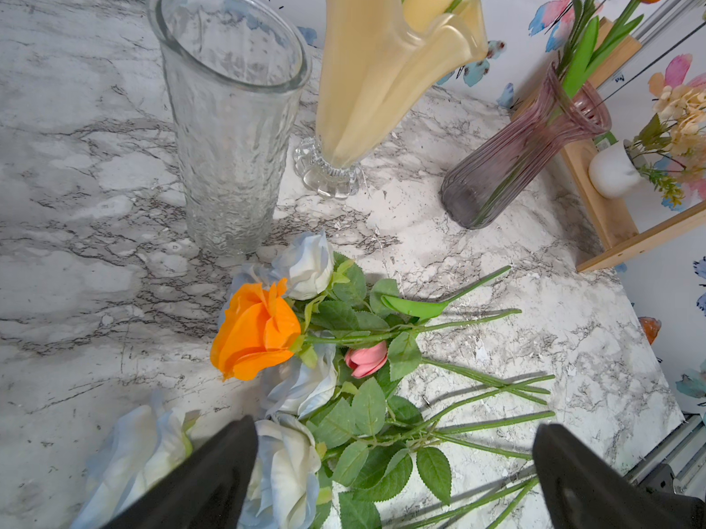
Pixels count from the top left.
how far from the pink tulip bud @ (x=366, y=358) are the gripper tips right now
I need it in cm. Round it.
16 centimeters
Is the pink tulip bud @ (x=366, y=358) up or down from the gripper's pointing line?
down
